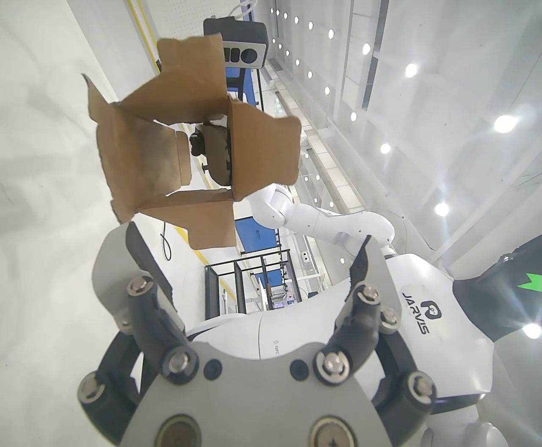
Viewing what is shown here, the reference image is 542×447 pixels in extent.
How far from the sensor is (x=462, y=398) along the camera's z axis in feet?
0.930

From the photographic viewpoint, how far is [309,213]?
21.86 inches

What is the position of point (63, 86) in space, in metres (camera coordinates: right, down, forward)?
(-0.295, -0.212, 0.276)

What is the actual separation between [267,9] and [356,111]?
4206 millimetres

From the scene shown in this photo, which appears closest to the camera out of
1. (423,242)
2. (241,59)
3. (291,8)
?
(241,59)

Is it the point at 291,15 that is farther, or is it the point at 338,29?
the point at 291,15

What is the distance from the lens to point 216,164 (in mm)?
202

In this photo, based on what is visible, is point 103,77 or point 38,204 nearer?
point 38,204

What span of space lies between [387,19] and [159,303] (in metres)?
5.762

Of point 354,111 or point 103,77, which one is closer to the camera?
point 103,77

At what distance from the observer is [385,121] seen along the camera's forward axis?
4.348m

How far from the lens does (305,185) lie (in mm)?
6622

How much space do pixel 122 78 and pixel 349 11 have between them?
533.9cm

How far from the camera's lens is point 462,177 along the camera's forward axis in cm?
325.5

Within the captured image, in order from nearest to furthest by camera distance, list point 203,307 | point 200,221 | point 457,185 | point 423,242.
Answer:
point 200,221, point 203,307, point 457,185, point 423,242

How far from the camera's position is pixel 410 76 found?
3511 millimetres

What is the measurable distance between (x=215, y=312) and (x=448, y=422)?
2.370 metres

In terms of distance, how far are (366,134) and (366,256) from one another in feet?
19.807

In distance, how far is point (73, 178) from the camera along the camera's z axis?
0.915ft

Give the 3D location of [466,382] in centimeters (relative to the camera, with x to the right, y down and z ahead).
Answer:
(33.1, 24.8, 28.4)

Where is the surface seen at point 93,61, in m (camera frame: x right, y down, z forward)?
(-0.314, -0.316, 0.351)

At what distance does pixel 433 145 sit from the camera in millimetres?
3559

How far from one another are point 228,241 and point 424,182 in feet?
16.673
